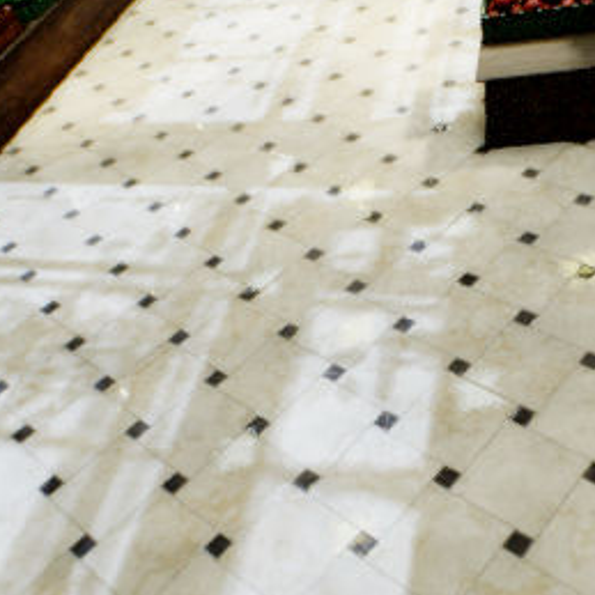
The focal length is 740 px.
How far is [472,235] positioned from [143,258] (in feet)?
6.75

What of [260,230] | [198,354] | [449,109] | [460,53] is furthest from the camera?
[460,53]

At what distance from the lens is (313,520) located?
10.0 ft

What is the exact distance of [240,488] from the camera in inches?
131

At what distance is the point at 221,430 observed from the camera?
3.61 m

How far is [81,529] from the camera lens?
3443mm

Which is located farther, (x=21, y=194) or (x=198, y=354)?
(x=21, y=194)

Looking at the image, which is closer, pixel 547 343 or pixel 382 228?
pixel 547 343

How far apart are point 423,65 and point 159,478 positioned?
3.83 m

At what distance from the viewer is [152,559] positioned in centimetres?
319

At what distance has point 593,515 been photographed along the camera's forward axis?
2.62 meters

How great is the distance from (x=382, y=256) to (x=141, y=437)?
1596 mm

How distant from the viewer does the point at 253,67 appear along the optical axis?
21.6 feet

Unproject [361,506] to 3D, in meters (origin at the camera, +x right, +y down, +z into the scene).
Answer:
(0.28, 0.88, 3.02)

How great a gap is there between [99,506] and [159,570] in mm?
516

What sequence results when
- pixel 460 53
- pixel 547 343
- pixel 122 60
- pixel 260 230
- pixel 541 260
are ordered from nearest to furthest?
pixel 547 343 < pixel 541 260 < pixel 260 230 < pixel 460 53 < pixel 122 60

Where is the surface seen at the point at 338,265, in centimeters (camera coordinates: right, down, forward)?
(27, -17, 428)

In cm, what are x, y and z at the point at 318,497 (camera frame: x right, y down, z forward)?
(10, 86, 313)

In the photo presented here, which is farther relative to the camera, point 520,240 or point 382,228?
point 382,228

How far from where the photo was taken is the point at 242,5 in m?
7.74

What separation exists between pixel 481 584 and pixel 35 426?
2.47 meters

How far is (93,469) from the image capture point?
3.70m

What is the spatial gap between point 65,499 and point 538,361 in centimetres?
226
